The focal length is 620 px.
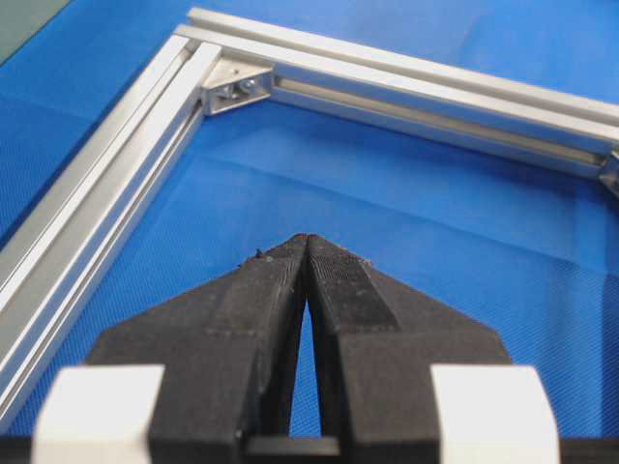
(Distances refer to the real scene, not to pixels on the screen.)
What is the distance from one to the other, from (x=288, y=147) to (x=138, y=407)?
264 millimetres

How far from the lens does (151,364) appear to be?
0.230 ft

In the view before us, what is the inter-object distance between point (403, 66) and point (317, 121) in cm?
5.4

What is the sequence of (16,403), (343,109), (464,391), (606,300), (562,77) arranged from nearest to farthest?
(464,391) < (16,403) < (606,300) < (343,109) < (562,77)

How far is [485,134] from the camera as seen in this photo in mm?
320

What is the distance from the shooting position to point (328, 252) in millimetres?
132

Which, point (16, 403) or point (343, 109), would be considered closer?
point (16, 403)

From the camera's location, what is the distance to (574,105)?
311mm

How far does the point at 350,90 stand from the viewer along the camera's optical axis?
0.33 meters

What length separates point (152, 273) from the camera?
0.874ft

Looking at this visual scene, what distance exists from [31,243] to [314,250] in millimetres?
150

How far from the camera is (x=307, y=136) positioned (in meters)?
0.33

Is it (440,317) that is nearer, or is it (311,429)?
(440,317)

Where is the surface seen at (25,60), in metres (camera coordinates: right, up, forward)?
(-0.157, 0.097, 0.353)

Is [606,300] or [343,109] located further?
[343,109]

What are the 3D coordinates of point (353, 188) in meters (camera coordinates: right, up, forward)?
(0.027, 0.020, 0.306)

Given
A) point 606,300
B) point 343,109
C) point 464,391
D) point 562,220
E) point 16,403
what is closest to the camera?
point 464,391

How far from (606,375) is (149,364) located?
0.766ft

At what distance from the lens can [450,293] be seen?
0.27 m

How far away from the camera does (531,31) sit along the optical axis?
0.41 meters

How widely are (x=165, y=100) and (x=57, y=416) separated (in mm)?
258

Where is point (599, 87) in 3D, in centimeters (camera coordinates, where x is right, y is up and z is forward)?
(18.2, 8.5, 37.2)

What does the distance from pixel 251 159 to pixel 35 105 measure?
122 mm
